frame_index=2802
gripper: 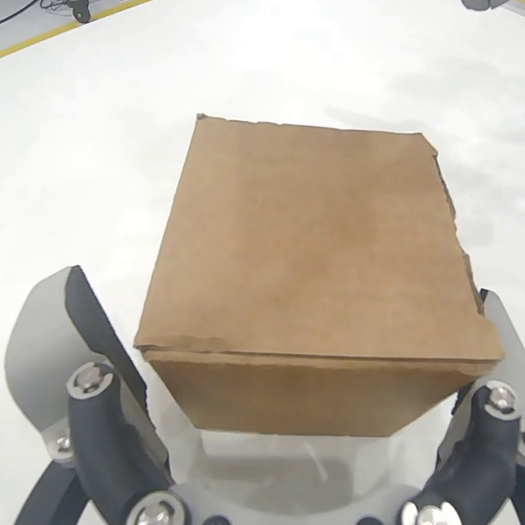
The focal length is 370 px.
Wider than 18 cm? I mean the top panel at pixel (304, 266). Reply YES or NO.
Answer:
NO
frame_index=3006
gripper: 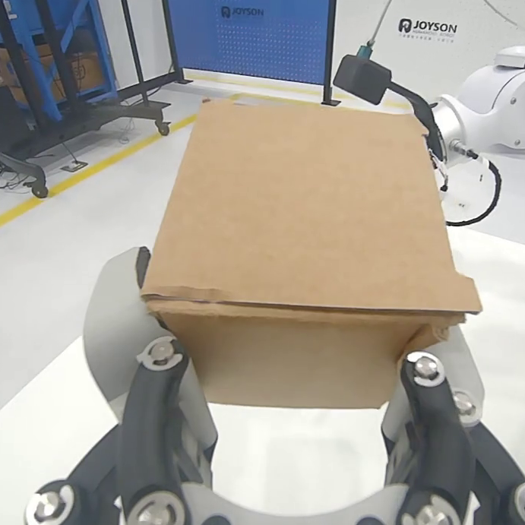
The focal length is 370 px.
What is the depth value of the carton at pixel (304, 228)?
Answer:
about 10.0 cm
